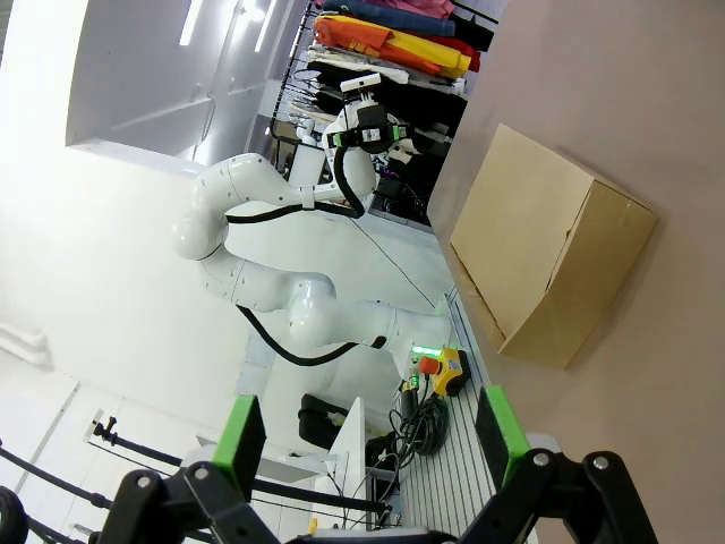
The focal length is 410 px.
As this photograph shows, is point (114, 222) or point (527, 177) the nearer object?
point (527, 177)

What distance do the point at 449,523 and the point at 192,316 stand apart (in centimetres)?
186.5

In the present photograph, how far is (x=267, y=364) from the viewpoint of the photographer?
231.9 centimetres

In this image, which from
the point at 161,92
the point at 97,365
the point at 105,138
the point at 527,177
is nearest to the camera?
the point at 527,177

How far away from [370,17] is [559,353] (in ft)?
5.661

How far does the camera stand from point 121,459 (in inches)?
82.41

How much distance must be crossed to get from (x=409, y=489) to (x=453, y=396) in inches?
11.91

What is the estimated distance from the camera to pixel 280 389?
2.395 metres

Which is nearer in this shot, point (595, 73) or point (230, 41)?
point (595, 73)

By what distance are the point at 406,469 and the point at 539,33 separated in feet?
3.456

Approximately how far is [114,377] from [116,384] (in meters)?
0.069

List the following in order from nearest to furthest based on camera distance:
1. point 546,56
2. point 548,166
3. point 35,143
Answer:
point 548,166 → point 546,56 → point 35,143

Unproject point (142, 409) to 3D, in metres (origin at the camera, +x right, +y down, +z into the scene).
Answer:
(-1.561, 0.906, 2.500)

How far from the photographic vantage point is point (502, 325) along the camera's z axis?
0.383 metres

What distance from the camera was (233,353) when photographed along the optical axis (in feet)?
7.473

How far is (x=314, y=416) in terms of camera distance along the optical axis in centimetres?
222.0

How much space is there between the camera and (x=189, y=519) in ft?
0.338

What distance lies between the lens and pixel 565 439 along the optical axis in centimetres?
33.8

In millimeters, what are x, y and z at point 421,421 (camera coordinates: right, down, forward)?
(141, 338, 945)

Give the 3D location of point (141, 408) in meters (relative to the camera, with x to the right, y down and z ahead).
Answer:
(-1.573, 0.900, 2.506)

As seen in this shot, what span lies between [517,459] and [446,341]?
88.1 centimetres

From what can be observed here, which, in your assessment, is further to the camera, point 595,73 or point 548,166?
point 595,73

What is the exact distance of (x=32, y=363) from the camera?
7.452 ft
